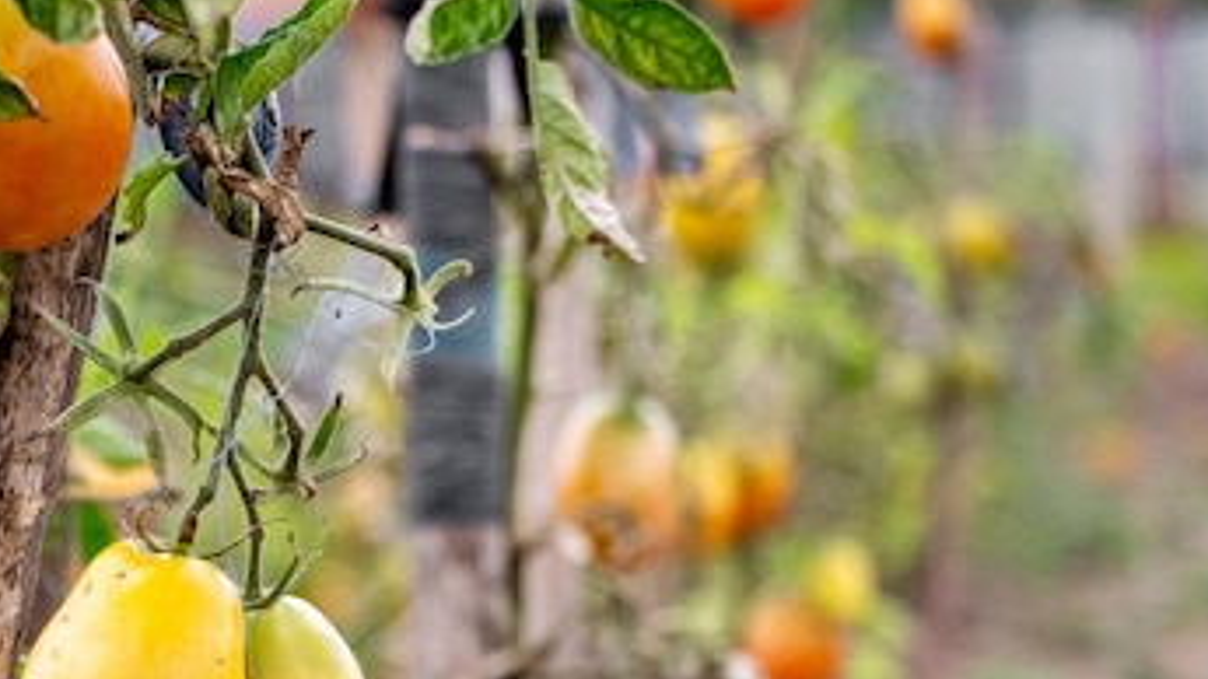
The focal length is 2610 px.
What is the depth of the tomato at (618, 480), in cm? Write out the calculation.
Edge pixels: (617, 394), (617, 568)
True size ≈ 19.4 cm
Apparent size = 568 - 394 = 174 px
Distance from the camera = focal length · true size / apparent size = 2610 · 19.4 / 174 = 291.0 cm
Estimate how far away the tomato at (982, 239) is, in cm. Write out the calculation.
Edge pixels: (975, 194), (975, 274)
True size ≈ 19.2 cm
Apparent size = 274 - 194 = 80 px
Distance from the camera = focal length · true size / apparent size = 2610 · 19.2 / 80 = 626.4 cm
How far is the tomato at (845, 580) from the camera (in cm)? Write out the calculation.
Edge pixels: (843, 535), (843, 626)
True size ≈ 15.1 cm
Apparent size = 626 - 535 = 91 px
Distance from the camera = focal length · true size / apparent size = 2610 · 15.1 / 91 = 433.1 cm
